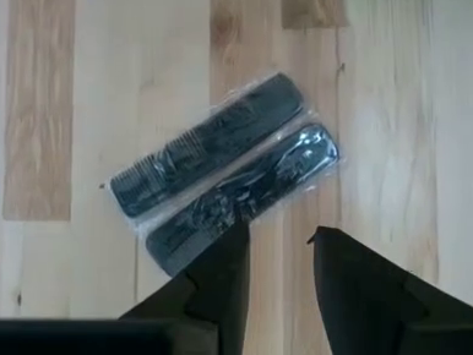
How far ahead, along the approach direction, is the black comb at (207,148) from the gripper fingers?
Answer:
About 133 millimeters
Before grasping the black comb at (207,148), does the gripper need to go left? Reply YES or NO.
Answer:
YES
